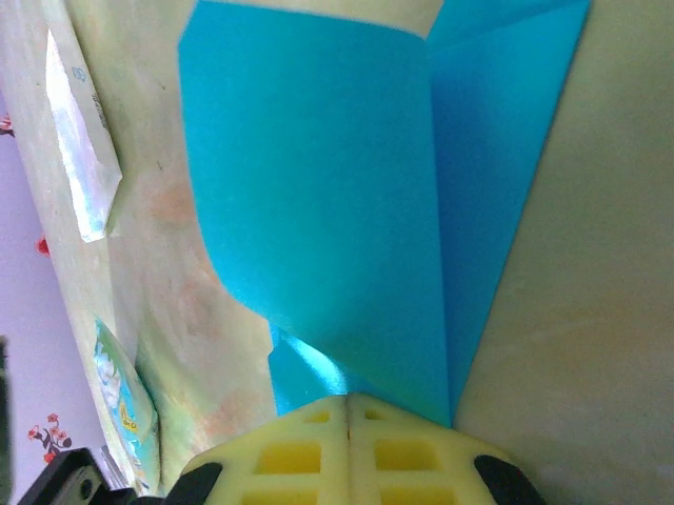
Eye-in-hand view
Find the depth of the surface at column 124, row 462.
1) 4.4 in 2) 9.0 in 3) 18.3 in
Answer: 3
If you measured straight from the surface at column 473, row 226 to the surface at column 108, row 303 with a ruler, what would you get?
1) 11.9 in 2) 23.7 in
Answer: 1
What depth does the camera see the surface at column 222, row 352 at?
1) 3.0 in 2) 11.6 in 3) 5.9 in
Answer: 3
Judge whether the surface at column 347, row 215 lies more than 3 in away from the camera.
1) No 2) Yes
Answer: 1
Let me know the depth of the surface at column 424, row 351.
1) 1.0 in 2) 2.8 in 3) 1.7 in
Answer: 2
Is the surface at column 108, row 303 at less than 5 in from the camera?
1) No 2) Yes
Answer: 1
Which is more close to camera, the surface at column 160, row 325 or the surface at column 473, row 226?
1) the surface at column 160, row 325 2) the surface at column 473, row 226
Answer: 2
